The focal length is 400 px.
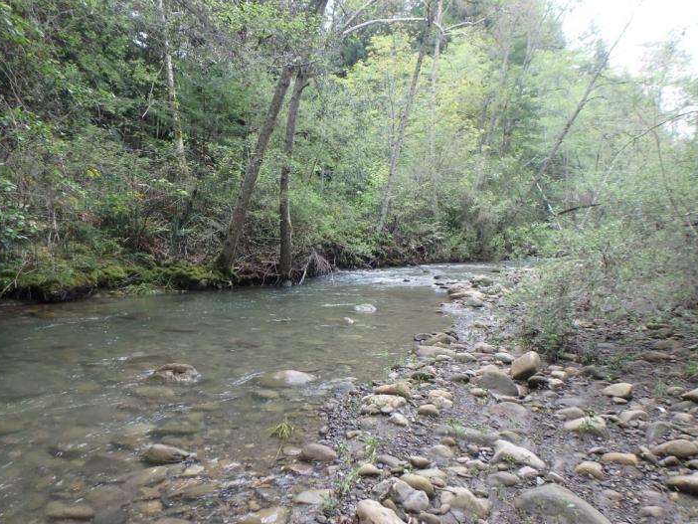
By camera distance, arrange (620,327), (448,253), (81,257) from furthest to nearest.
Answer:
(448,253)
(81,257)
(620,327)

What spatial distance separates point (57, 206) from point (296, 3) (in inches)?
398

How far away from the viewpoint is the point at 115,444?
3.03 m

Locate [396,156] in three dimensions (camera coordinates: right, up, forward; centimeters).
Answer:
(186, 413, 1571)

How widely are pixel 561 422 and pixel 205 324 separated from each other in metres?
5.33

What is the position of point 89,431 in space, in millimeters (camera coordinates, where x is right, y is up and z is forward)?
(-2063, -1348, 3213)

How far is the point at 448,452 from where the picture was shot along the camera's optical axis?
2.90 meters

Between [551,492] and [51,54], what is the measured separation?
30.5 feet

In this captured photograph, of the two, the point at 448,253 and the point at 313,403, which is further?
the point at 448,253

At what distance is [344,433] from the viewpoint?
3254 mm

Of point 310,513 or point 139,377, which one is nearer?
point 310,513

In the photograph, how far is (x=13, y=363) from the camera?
15.0 ft

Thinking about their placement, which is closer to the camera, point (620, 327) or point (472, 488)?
point (472, 488)

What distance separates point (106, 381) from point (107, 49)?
963 cm

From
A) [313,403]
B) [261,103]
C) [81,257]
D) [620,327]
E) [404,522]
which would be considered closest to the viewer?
[404,522]

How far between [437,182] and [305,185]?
7845mm

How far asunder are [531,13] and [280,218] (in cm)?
1786

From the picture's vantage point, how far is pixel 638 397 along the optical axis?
143 inches

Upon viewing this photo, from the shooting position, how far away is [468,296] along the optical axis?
29.7 ft

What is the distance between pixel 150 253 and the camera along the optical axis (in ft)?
33.7

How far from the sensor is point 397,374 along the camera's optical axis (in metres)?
4.53

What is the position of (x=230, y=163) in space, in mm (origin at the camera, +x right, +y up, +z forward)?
(-3154, 2614, 10714)

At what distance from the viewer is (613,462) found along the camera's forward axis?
272cm
